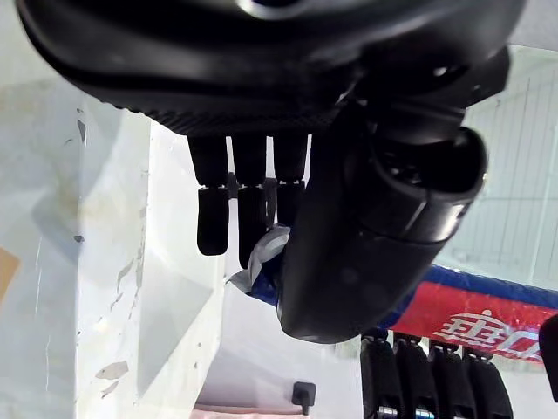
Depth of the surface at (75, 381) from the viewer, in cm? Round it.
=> 16
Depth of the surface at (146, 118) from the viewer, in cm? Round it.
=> 22
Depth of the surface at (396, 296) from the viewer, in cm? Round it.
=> 6
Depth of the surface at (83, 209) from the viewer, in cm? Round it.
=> 16
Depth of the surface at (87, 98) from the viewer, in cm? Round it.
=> 15
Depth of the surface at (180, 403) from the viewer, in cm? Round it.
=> 35
